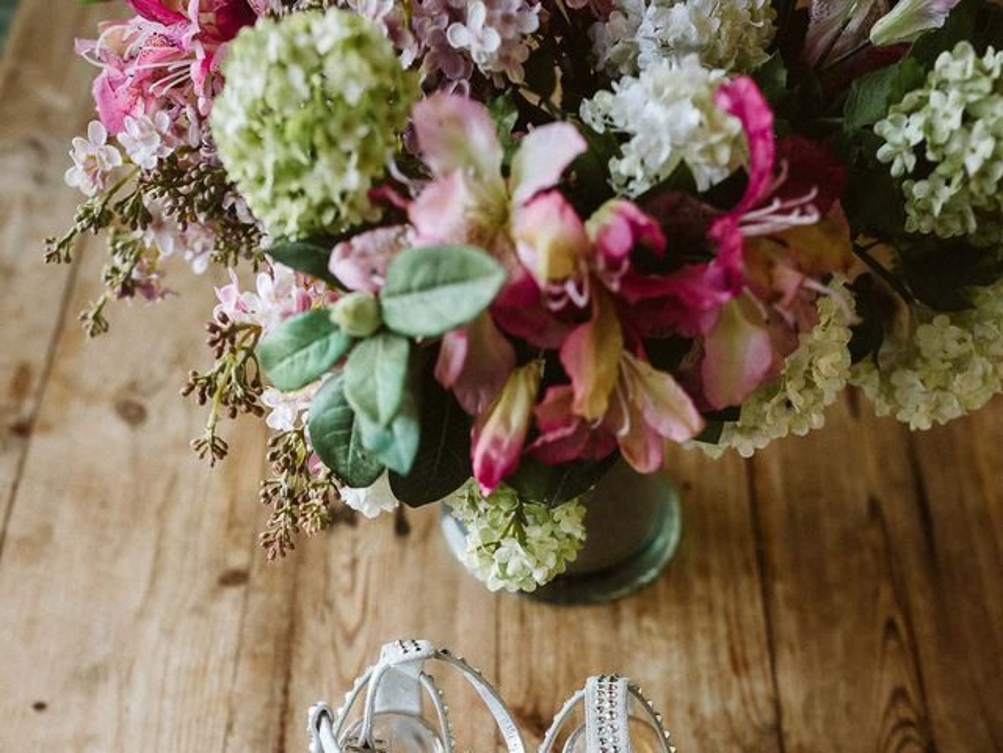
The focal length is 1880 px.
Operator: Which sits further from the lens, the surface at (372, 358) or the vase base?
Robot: That would be the vase base.
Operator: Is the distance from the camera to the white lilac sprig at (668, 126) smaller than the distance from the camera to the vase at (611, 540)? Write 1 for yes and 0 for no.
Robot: 1
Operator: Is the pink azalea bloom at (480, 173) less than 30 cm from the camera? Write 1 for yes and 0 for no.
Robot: 0
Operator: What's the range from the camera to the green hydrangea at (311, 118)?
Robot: Roughly 62.3 cm from the viewpoint.
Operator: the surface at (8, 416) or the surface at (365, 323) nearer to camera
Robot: Closer: the surface at (365, 323)
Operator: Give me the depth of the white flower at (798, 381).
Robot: The depth is 72.8 cm.
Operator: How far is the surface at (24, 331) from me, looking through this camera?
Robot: It's roughly 107.2 cm from the lens.
